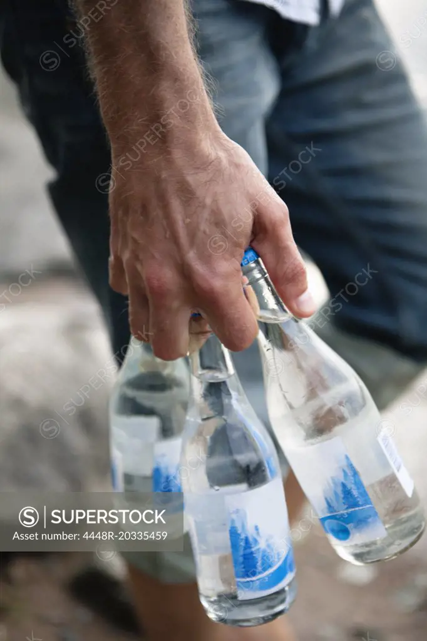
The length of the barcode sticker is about 1.8 inches.
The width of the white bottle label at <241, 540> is 2.8 inches.
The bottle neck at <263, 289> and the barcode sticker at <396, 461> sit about 5.5 inches from each other.
